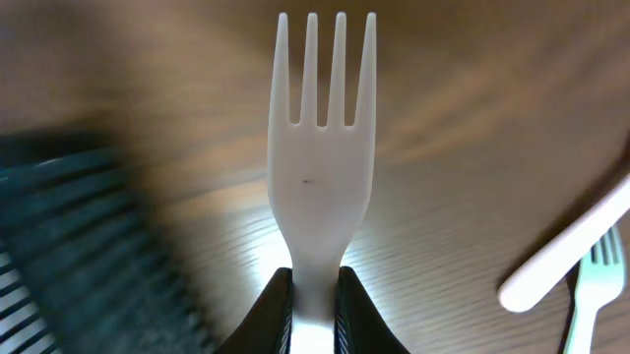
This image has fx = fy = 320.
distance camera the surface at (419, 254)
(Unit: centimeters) About 20.3 cm from the camera.
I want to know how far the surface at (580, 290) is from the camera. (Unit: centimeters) 19.7 cm from the camera.
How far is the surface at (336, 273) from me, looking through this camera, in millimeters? The surface at (336, 273) sits about 93 mm away.
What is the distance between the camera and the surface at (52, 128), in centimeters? Somewhere near 19.7 cm.
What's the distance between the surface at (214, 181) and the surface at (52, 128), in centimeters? About 10.6 cm apart.
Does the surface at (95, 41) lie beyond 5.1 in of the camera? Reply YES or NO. YES.
